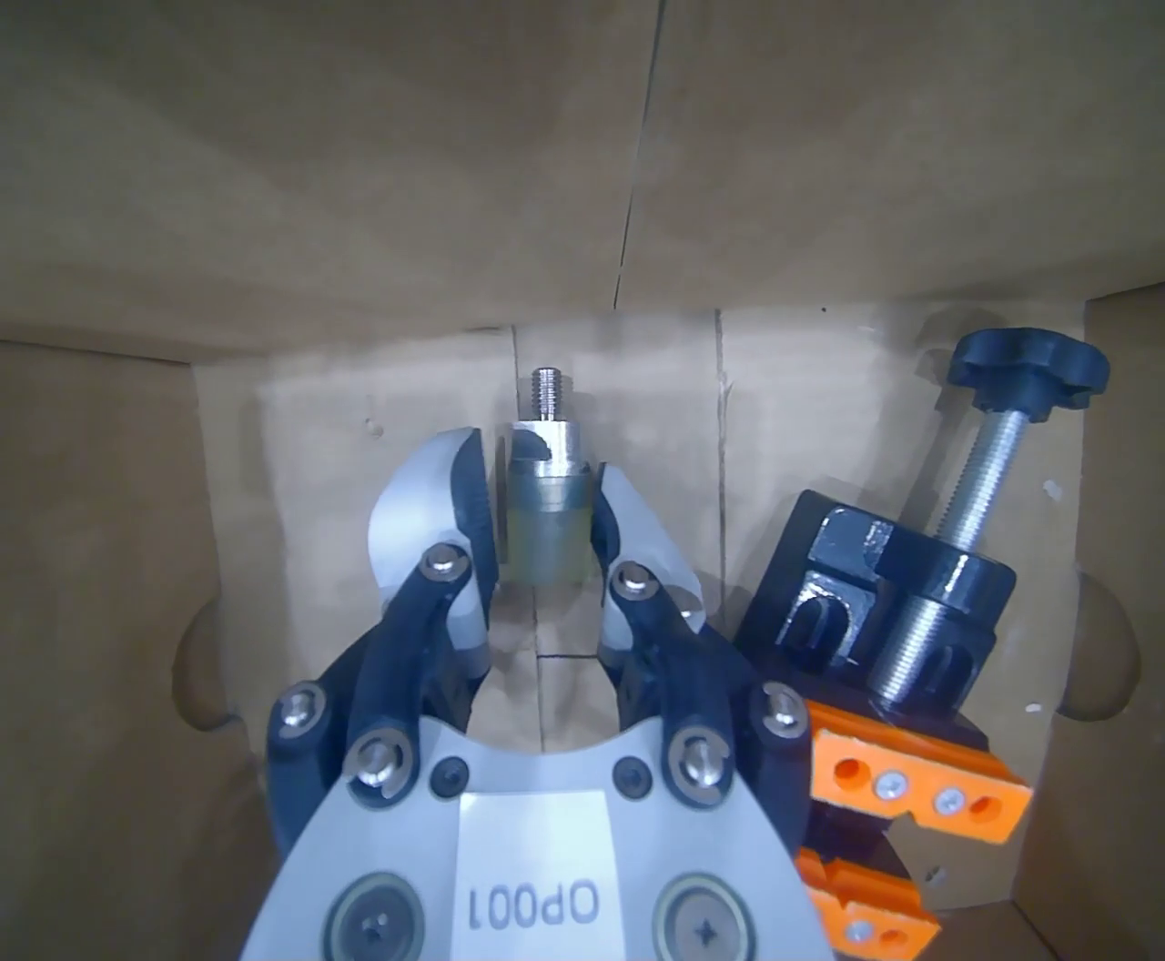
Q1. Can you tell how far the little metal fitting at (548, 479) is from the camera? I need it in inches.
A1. 4.6 in

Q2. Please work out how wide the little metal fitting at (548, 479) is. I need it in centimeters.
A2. 2.3 cm

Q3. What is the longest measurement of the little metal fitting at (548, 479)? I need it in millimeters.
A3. 61 mm

